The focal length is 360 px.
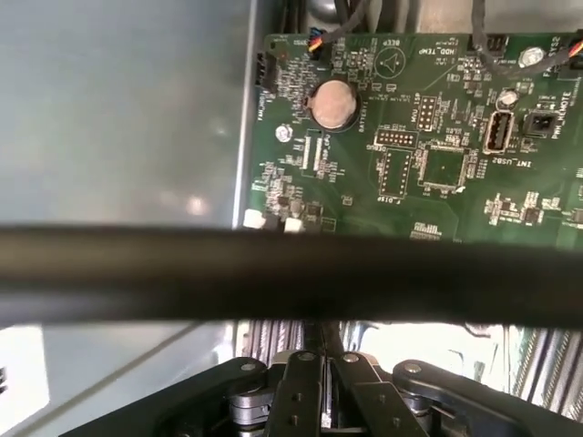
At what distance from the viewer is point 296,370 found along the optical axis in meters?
0.119

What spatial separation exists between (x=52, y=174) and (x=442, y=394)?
0.131 meters

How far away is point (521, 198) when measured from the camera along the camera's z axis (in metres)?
0.136

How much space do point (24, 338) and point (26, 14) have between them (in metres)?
0.082

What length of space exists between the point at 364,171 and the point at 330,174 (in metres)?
0.016

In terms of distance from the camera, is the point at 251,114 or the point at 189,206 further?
the point at 251,114

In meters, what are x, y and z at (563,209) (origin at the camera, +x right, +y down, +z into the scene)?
(0.100, -0.005, 0.131)

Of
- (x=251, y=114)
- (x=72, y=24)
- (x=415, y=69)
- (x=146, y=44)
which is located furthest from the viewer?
(x=251, y=114)

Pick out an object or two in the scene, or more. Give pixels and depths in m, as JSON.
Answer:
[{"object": "round coin battery", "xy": [332, 105], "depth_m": 0.153}, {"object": "green motherboard", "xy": [437, 137], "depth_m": 0.144}]

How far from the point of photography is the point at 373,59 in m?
0.149

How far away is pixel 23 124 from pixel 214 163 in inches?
3.18

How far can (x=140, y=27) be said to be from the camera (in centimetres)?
11.2

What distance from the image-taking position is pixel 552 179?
131 mm

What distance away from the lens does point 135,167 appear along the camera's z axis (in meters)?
0.120

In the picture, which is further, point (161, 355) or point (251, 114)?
point (251, 114)

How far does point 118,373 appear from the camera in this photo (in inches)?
5.08

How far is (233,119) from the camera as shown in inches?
6.59

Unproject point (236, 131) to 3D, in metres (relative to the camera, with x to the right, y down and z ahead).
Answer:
(-0.027, -0.044, 0.172)
